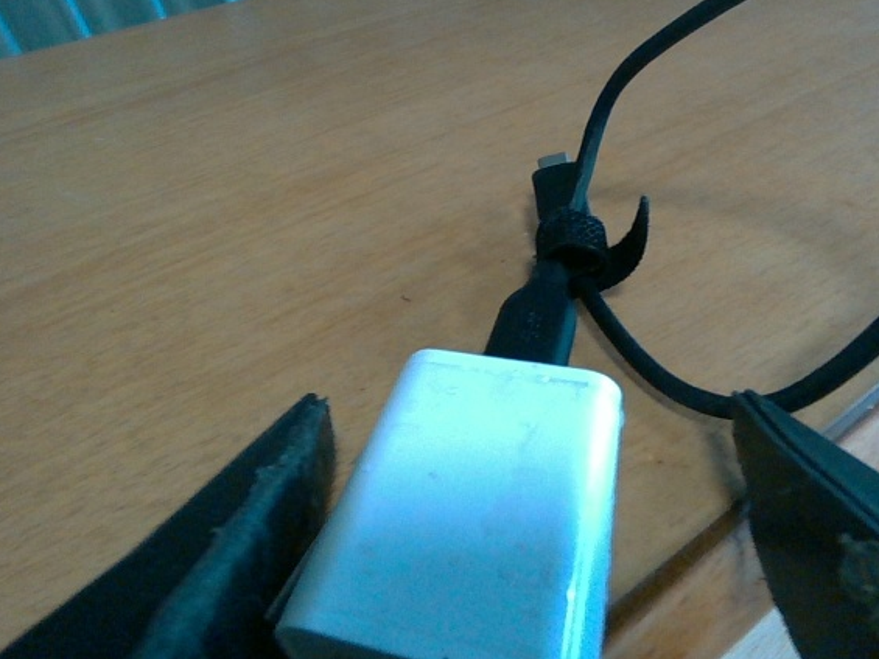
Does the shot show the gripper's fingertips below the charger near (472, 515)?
no

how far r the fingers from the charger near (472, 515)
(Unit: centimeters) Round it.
2 centimeters

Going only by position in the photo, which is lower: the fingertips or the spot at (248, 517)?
the spot at (248, 517)

